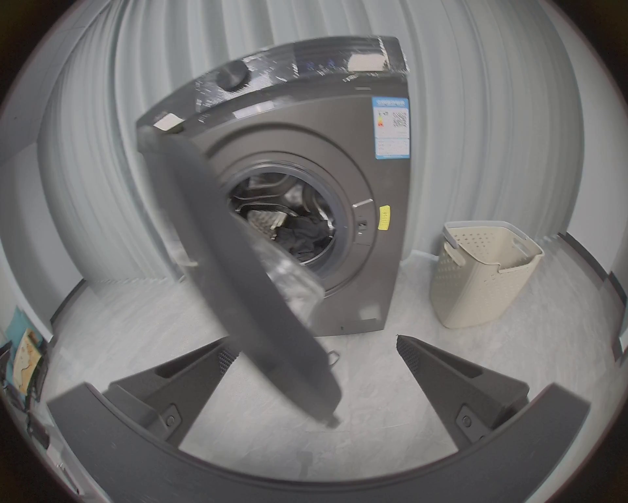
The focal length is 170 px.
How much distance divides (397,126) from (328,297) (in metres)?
0.442

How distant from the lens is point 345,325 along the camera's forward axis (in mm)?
565

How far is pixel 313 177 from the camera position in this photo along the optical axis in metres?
0.305

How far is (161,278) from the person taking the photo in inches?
44.37

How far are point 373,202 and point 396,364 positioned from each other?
0.541m

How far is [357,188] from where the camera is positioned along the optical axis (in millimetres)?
316

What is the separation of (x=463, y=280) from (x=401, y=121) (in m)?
0.485

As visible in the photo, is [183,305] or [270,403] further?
[183,305]

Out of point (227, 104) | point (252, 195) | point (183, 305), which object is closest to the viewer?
point (227, 104)

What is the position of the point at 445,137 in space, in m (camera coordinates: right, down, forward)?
(0.585, -0.507, 0.548)

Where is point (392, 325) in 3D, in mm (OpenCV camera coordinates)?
(315, 298, 615)

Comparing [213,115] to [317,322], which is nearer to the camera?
[213,115]

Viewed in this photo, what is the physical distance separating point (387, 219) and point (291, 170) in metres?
0.218

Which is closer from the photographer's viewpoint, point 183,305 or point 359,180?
point 359,180

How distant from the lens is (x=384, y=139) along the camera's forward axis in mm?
252

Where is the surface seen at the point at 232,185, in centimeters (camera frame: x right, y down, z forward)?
(-16.6, -13.5, 31.5)

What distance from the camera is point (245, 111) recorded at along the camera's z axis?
0.231 meters

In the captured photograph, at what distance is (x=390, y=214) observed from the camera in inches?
13.11

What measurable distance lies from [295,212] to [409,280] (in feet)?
2.118

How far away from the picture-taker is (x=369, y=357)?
1.730 ft

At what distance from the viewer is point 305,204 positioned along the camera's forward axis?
61.3 cm

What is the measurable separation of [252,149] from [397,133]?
265 millimetres

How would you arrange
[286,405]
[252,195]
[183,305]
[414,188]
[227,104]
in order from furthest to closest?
[183,305] → [414,188] → [252,195] → [286,405] → [227,104]
